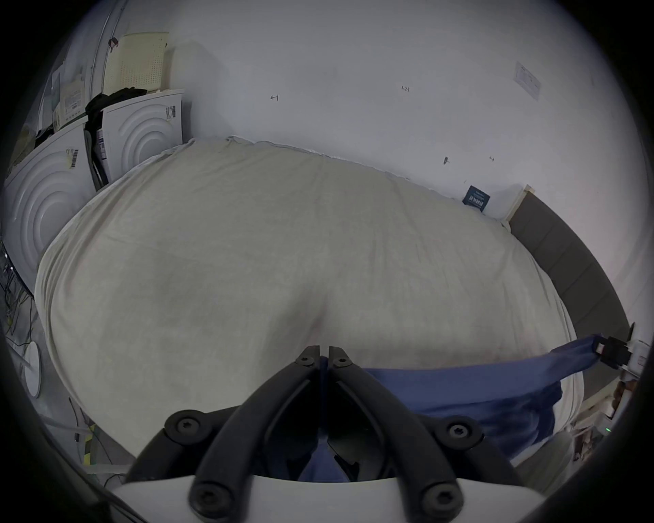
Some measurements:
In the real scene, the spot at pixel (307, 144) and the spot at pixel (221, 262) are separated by 929 mm, point to point.
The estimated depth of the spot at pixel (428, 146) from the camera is 824 mm.
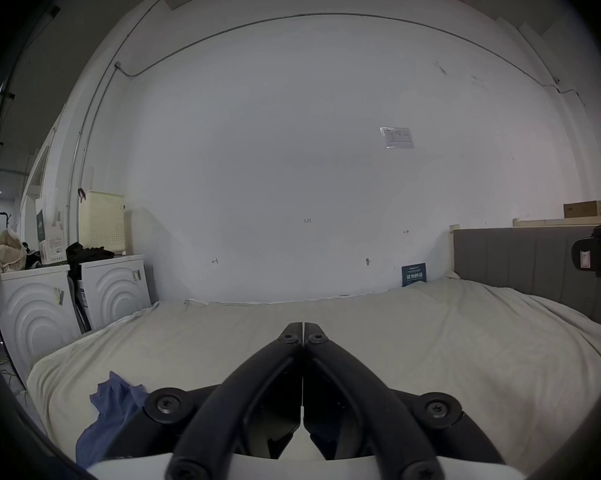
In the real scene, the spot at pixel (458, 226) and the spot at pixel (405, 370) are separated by 1078 mm, point to point.
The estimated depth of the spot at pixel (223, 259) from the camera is 1244 mm.
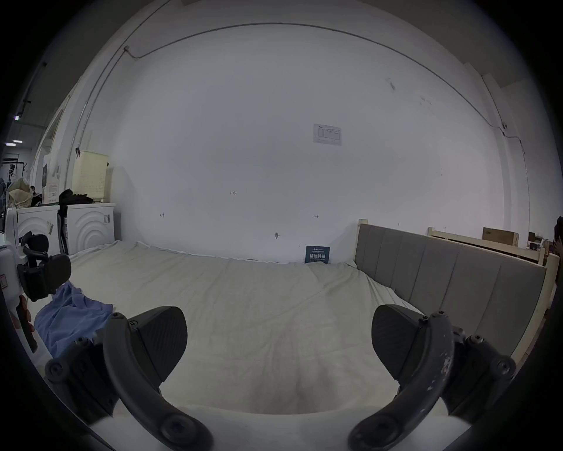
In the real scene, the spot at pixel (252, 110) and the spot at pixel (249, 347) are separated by 1450 mm, point to point.
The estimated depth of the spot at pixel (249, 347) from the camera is 358 mm.
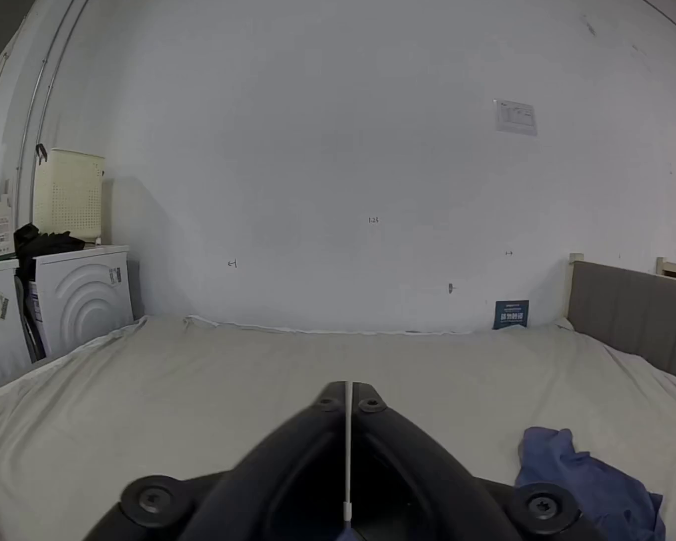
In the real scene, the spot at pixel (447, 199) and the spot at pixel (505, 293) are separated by 501 mm, point to point.
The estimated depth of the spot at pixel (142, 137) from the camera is 1261 mm.
